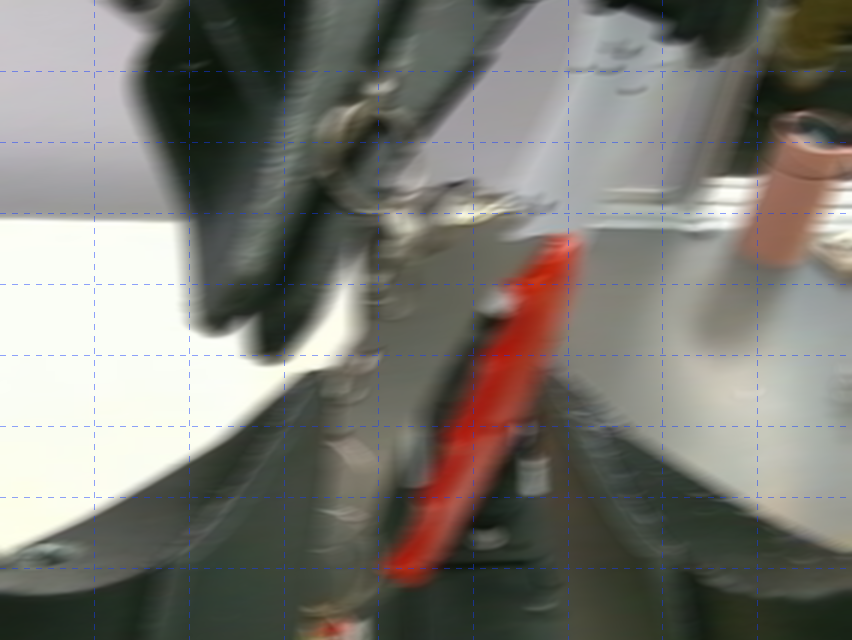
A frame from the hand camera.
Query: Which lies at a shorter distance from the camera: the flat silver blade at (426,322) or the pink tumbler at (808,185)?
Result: the flat silver blade
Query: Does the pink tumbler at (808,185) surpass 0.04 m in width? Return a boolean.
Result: true
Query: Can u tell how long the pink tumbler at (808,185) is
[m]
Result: 0.144 m
